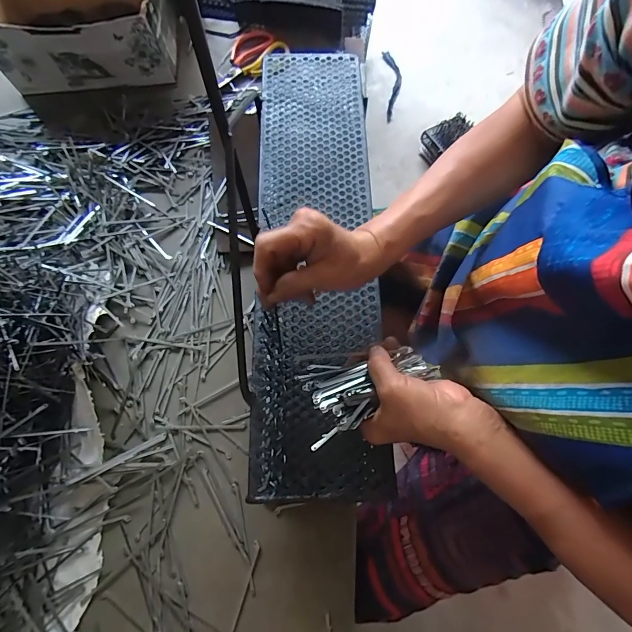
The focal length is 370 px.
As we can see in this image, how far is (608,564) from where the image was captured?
26.1 centimetres

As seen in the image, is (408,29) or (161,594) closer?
(161,594)

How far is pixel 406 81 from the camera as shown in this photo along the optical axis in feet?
4.63

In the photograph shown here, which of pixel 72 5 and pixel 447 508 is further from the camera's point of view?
pixel 72 5

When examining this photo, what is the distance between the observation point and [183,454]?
0.45m

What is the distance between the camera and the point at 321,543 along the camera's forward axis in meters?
0.41

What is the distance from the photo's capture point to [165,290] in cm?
52.7

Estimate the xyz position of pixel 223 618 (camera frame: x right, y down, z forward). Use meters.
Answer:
(-0.098, 0.321, 0.395)

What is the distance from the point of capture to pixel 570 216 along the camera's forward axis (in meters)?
0.21

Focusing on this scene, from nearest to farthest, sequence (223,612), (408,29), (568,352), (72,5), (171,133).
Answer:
(568,352)
(223,612)
(171,133)
(72,5)
(408,29)

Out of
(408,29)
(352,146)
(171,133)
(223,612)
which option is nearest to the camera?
(223,612)

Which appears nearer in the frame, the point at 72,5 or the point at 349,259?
the point at 349,259

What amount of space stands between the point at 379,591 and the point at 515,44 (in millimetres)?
1912

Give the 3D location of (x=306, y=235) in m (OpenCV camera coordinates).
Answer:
(-0.007, -0.064, 0.295)

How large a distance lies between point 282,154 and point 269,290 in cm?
26.4

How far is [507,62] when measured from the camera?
4.754 feet

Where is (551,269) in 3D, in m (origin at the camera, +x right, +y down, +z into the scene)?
(0.131, -0.026, 0.207)

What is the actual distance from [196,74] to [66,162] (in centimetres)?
28.0

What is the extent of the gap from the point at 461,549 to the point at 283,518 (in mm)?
203

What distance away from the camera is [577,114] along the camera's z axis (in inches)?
11.21

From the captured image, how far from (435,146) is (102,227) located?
1.08 m

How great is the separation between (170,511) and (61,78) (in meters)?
0.71

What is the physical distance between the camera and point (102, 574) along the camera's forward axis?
16.02 inches
